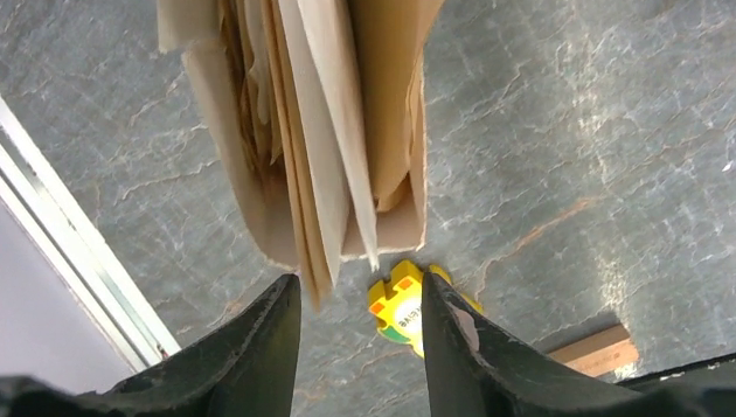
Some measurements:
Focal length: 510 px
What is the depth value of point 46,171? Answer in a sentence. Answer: The distance between the lens and point 46,171 is 29.0 centimetres.
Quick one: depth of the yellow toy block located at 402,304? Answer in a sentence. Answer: In camera coordinates, the yellow toy block located at 402,304 has a depth of 31.6 centimetres.
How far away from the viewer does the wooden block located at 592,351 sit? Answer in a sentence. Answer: The wooden block located at 592,351 sits 34.9 centimetres from the camera.
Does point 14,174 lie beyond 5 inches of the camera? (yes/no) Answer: Yes.
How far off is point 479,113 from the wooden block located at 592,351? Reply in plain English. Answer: Straight-line distance, the wooden block located at 592,351 to point 479,113: 19.2 centimetres.
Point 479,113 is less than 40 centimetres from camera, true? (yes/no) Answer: Yes.
